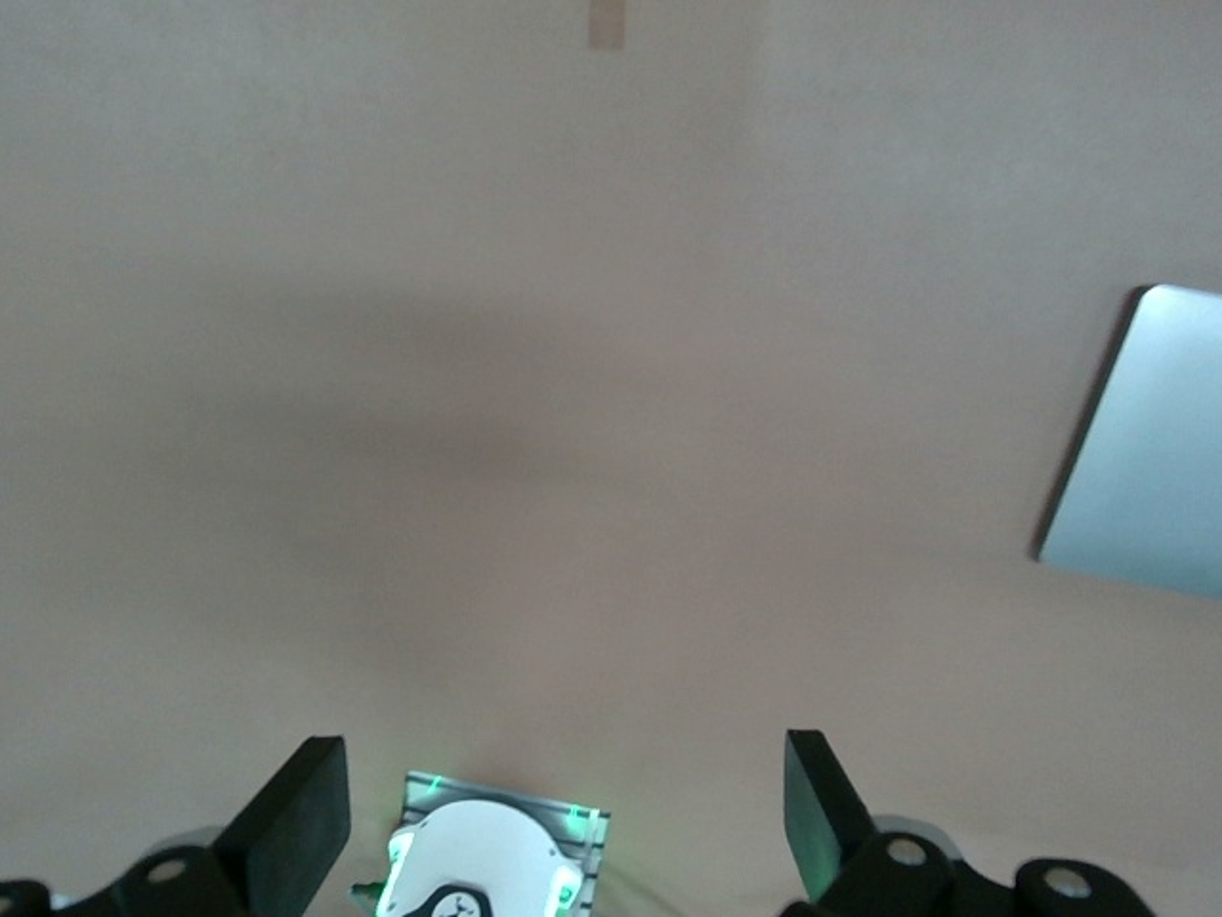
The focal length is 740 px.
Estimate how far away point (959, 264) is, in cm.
50.0
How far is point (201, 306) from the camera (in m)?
0.567
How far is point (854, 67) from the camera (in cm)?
46.8
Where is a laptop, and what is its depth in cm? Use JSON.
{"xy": [1142, 444], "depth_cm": 52.0}
